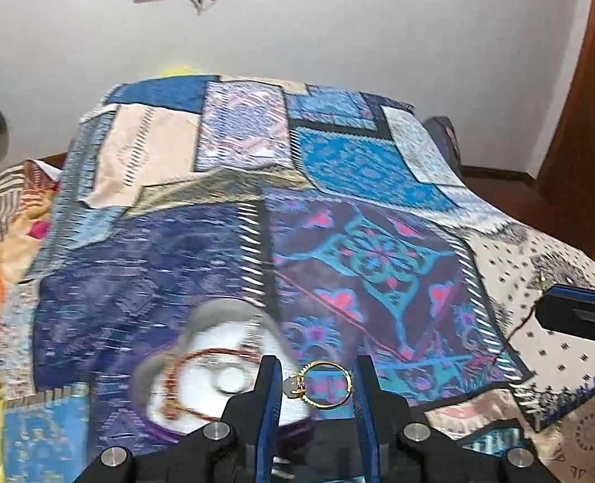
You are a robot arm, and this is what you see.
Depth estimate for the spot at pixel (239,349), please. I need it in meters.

around 0.197 meters

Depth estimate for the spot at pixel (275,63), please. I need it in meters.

around 1.315 meters

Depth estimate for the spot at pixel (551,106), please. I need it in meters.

around 1.615 meters

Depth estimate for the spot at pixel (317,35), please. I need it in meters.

around 1.263 meters

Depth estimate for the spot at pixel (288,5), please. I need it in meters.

around 1.154 meters

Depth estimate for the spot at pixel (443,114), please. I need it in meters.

around 1.598 meters

